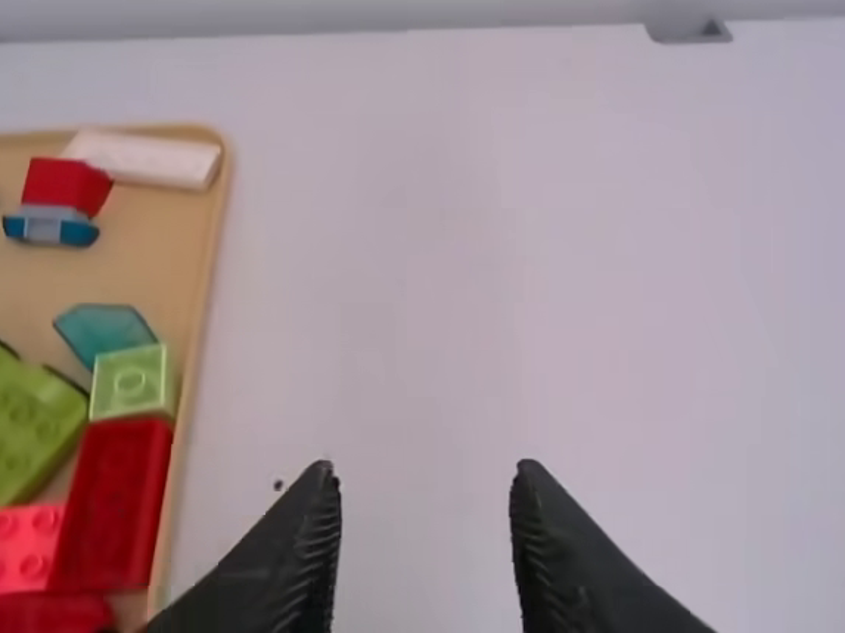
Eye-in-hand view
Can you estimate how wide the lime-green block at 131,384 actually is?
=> 3.5 cm
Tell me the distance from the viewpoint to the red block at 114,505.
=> 22.6 cm
